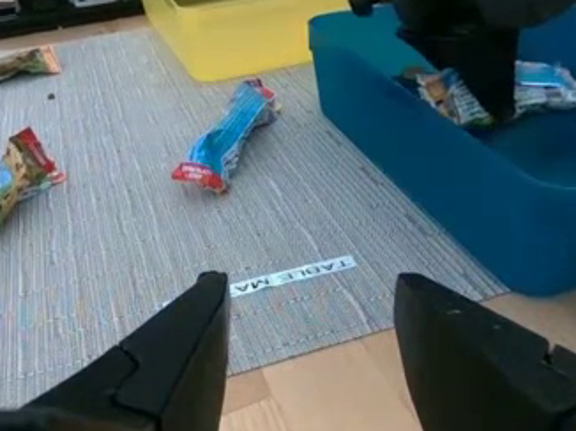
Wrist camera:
In the gripper's forward direction, the gap from the tips to the blue tray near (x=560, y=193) measures 11.8 centimeters.
The side-to-side move that centers the gripper on the blue tray is 10.9 centimeters to the right.
